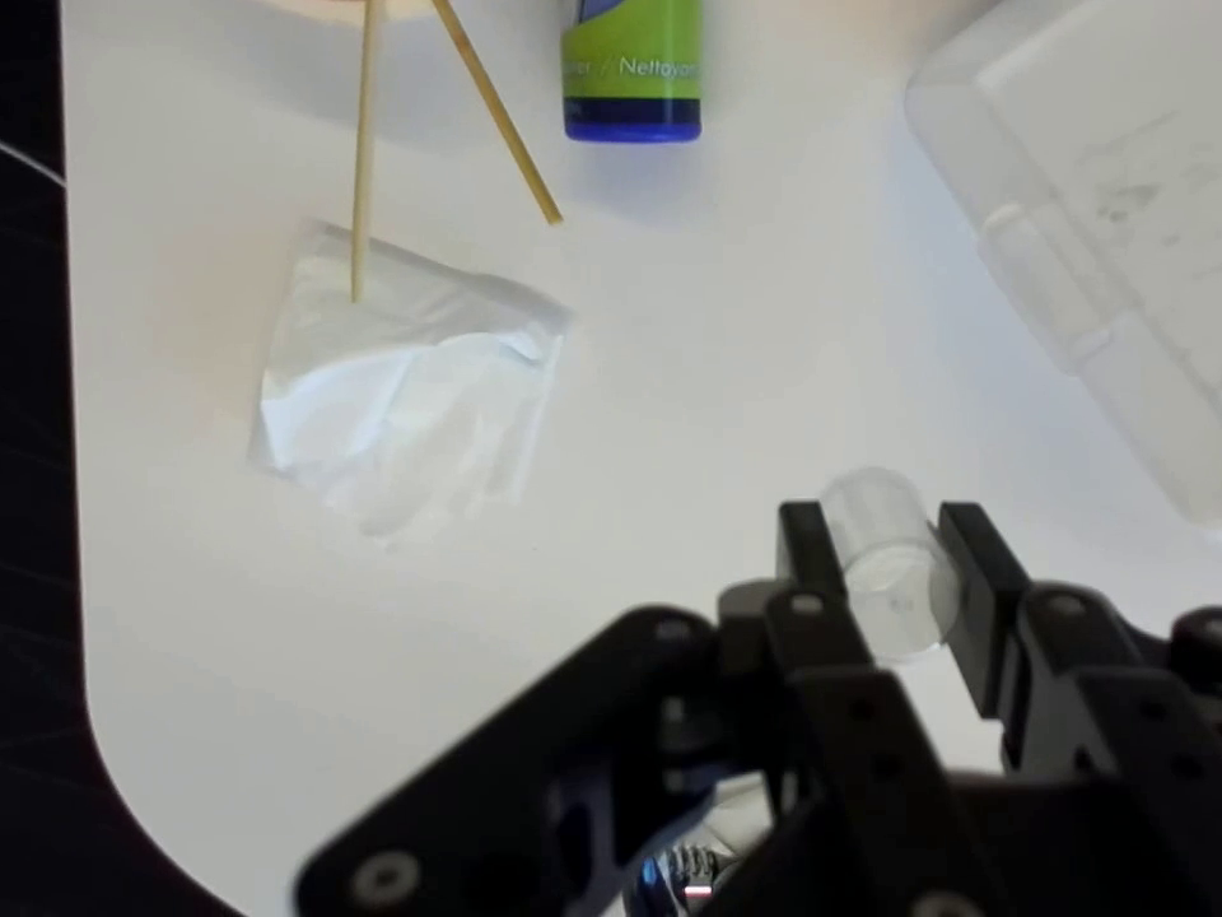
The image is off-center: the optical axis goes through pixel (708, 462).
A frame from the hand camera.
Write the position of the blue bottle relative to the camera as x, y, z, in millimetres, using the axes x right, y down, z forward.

(-26, -125, 316)

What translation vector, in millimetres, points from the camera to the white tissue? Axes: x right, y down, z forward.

(-125, -39, 388)

